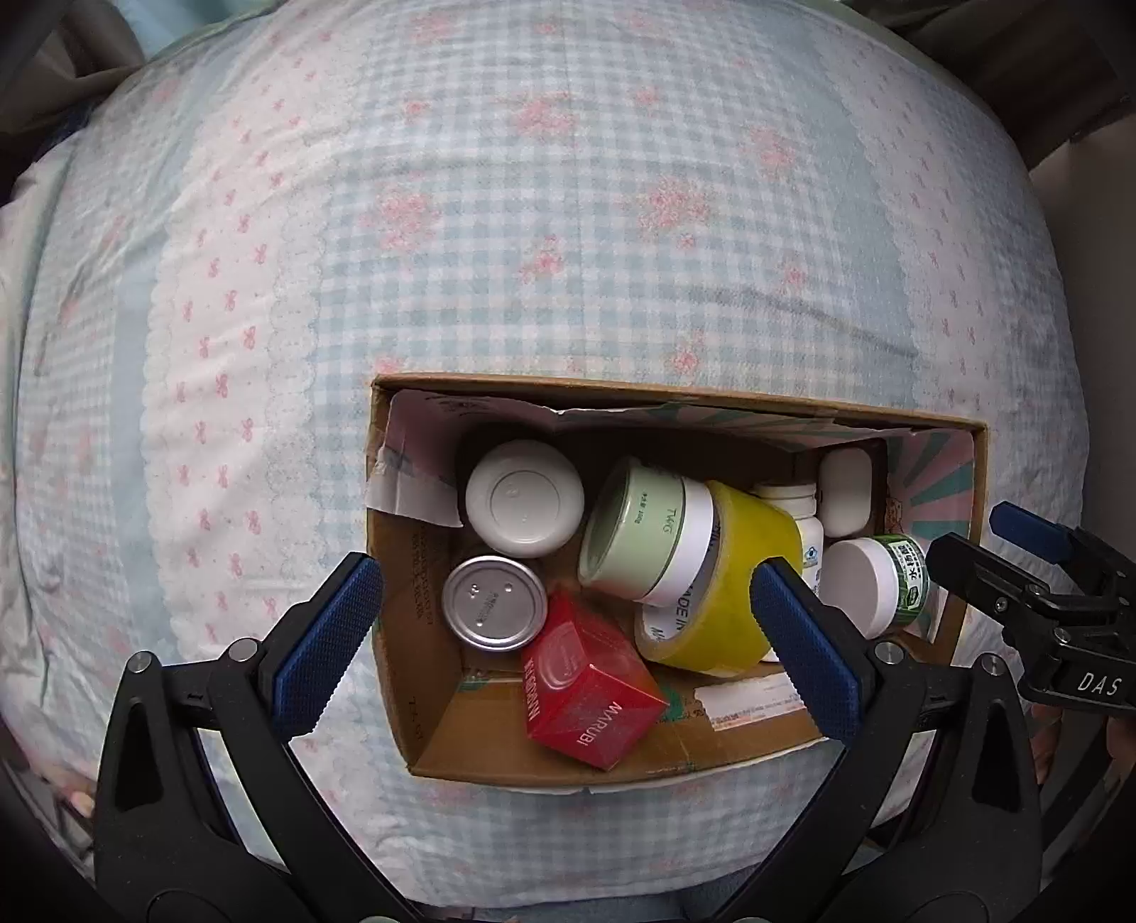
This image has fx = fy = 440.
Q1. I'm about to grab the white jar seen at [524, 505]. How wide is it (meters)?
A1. Somewhere near 0.054 m.

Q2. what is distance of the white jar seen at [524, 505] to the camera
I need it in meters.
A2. Approximately 0.193 m.

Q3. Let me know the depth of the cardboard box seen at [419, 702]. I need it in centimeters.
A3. Roughly 16.1 cm from the viewpoint.

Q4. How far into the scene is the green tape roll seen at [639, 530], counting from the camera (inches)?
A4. Maybe 7.0 in.

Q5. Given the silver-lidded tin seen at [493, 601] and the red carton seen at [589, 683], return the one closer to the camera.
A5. The red carton, I think.

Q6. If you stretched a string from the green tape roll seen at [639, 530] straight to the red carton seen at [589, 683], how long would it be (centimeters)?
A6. It comes to 6.7 cm.

